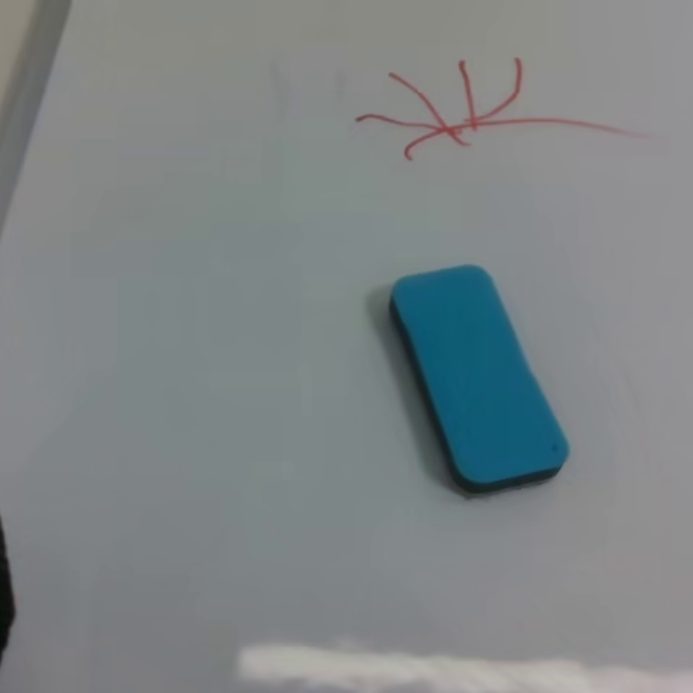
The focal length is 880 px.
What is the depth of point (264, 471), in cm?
37.2
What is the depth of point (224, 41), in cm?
50.2
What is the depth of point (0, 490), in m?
0.370
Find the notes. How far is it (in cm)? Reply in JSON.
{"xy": [471, 124], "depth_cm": 46.3}
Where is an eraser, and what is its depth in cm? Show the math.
Location: (475, 376)
Edge pixels: (438, 271), (520, 483)
Apparent size = √((520 − 438)² + (483 − 271)²) = 227 px
Physical size ≈ 10.4 cm
Distance from the camera = focal length × physical size / apparent size = 880 × 10.4 / 227 = 40.3 cm
